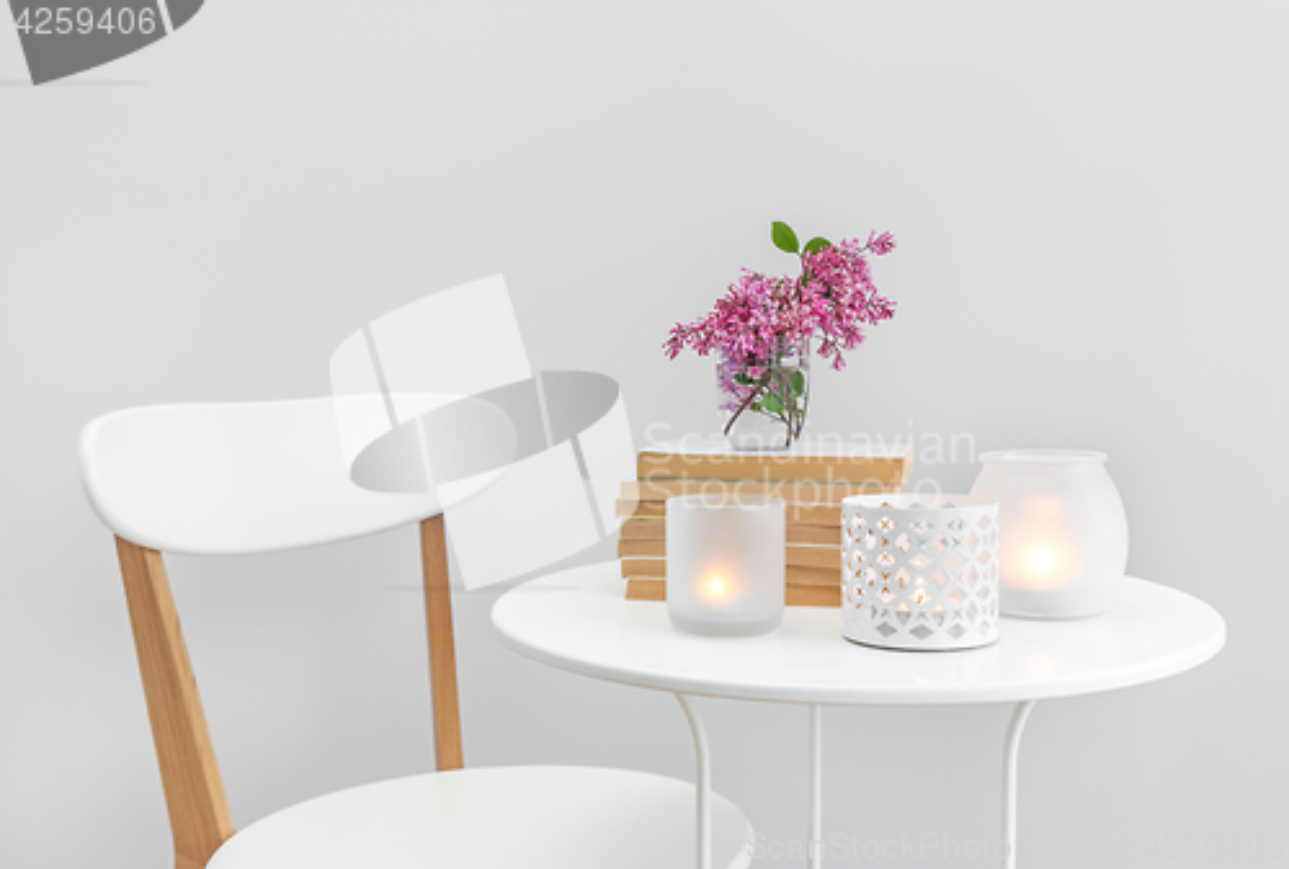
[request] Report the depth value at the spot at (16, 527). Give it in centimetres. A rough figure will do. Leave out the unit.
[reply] 165
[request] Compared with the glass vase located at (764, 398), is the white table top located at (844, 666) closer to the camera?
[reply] Yes
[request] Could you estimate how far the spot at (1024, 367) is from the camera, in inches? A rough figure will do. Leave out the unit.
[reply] 62
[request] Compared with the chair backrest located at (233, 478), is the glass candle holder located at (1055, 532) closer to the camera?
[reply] Yes
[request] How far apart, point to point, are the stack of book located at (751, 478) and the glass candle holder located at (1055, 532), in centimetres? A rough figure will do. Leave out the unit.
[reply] 22
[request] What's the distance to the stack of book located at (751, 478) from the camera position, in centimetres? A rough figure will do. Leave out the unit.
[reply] 122
